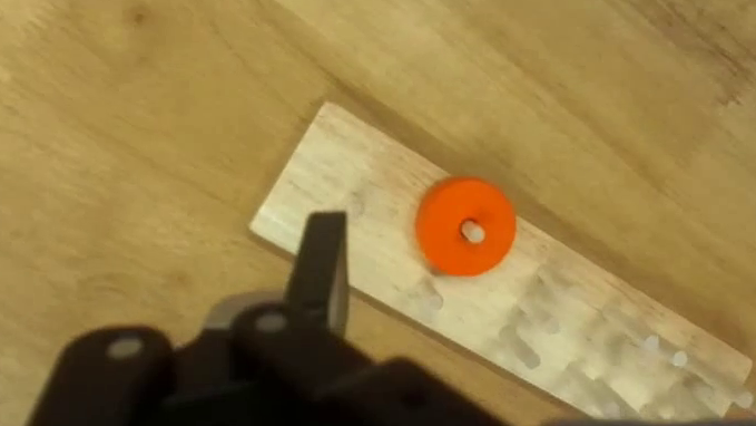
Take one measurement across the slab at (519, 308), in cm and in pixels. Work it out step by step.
True span ≈ 5.4 cm
Endpoints: (487, 362), (559, 241)
Apparent span = sqrt((559 - 487)^2 + (362 - 241)^2) = 141 px
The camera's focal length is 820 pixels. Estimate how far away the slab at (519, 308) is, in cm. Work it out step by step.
Depth = focal length * true span / apparent span = 820 * 5.4 / 141 = 31.4 cm
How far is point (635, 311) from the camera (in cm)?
32.5
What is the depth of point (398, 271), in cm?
30.2
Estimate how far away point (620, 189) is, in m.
0.328
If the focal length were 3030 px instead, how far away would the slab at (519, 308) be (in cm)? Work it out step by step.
Depth = focal length * true span / apparent span = 3030 * 5.4 / 141 = 116.0 cm
